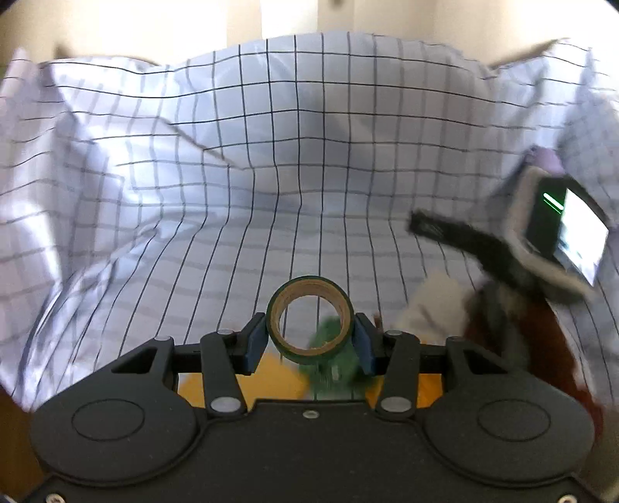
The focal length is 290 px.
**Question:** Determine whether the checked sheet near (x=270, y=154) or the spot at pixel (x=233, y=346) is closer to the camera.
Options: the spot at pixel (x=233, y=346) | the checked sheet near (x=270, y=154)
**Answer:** the spot at pixel (x=233, y=346)

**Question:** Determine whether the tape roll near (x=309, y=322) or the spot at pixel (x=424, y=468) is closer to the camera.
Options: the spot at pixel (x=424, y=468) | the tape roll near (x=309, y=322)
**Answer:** the spot at pixel (x=424, y=468)

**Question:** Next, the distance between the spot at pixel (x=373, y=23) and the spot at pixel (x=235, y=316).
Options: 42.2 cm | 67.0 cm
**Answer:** 42.2 cm

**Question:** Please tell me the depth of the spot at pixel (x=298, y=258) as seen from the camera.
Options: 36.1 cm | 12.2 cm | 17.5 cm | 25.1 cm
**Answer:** 36.1 cm

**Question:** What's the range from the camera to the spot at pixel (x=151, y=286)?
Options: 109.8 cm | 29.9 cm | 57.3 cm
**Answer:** 29.9 cm

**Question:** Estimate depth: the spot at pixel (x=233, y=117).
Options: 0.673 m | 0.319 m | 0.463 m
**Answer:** 0.319 m

